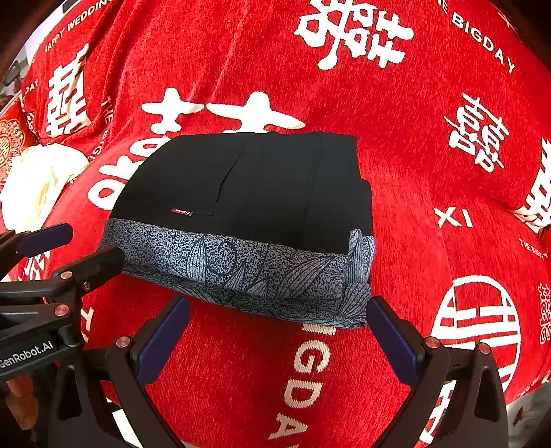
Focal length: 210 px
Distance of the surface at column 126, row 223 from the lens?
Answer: The camera is 0.16 meters from the surface at column 126, row 223.
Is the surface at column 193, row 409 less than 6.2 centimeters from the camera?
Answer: Nope
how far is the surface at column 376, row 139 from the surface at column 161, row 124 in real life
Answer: ~0.42 meters
